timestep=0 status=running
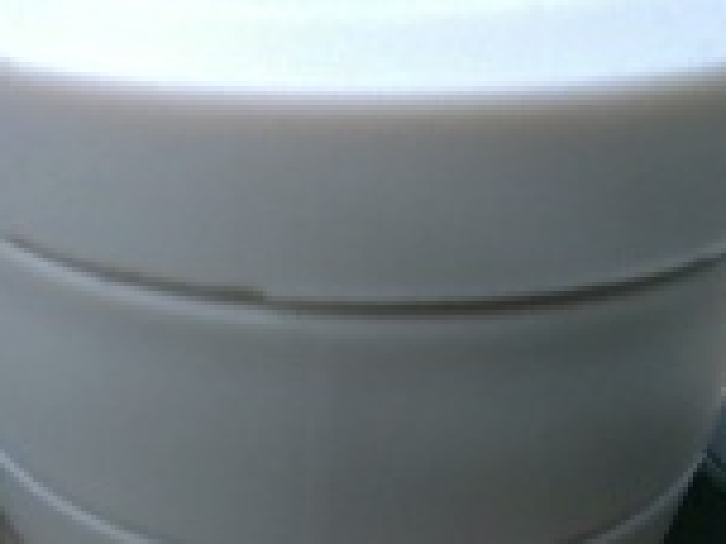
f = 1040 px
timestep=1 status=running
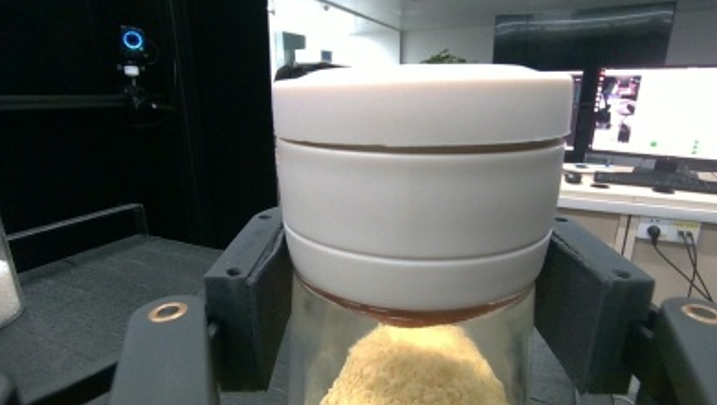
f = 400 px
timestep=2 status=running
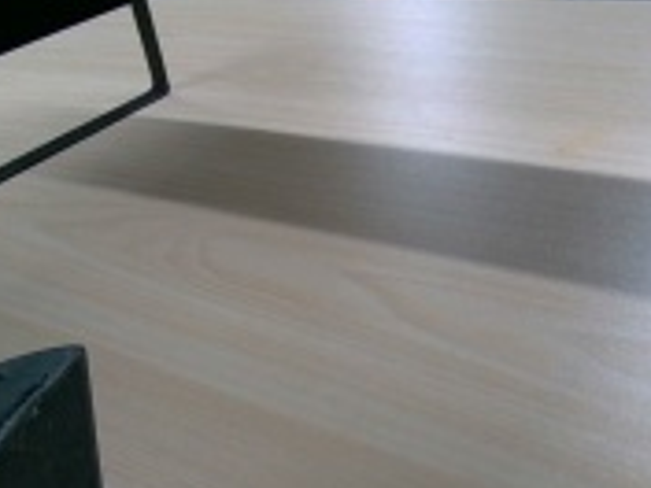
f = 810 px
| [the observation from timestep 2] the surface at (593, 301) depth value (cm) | 32.1 |
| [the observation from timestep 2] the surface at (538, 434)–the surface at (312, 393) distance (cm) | 8.5 |
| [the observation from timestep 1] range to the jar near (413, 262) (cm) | 6.5 |
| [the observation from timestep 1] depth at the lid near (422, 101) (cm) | 5.6 |
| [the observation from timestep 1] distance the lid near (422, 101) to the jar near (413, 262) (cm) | 2.6 |
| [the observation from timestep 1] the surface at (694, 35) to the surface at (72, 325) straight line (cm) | 530.9 |
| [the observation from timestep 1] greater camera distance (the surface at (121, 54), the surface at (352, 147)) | surface at (121, 54) |
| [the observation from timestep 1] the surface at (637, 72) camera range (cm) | 145.9 |
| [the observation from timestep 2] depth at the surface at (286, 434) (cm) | 28.3 |
